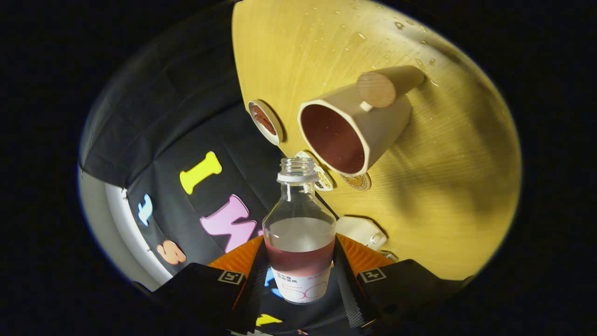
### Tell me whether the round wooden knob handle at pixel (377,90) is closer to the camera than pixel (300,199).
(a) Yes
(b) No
a

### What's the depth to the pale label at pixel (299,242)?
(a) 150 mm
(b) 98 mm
b

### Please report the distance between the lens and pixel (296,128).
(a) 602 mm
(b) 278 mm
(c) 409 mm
c

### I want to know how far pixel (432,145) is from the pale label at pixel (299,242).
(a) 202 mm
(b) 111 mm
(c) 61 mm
a

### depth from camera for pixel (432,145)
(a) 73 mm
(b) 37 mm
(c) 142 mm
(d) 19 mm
c

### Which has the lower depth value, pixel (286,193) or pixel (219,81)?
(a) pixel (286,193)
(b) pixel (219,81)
a

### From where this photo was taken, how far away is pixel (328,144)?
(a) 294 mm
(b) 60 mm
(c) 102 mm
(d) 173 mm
d

